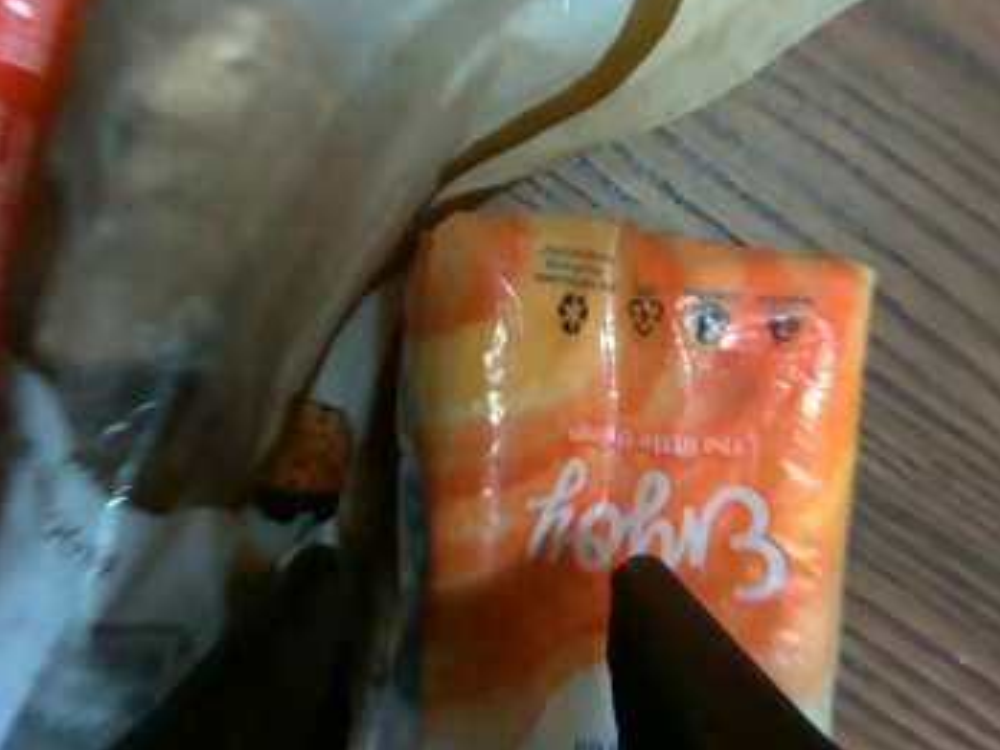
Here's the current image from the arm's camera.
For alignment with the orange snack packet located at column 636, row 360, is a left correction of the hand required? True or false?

false

